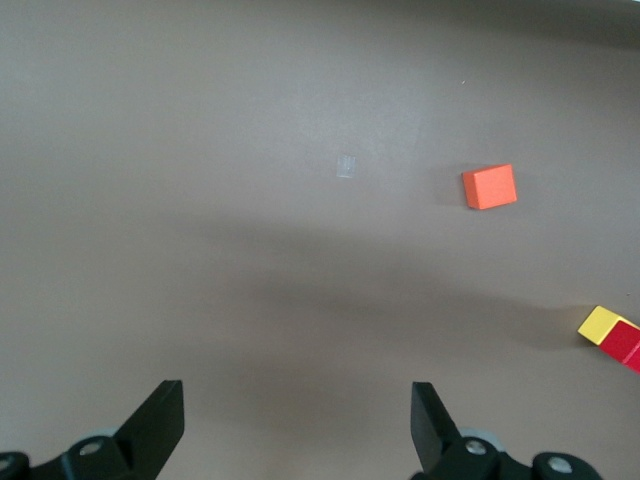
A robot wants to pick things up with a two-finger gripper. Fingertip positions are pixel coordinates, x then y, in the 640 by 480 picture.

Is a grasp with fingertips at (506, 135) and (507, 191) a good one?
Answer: No

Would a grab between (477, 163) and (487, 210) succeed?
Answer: Yes

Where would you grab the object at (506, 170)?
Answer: [[485, 158], [488, 213]]

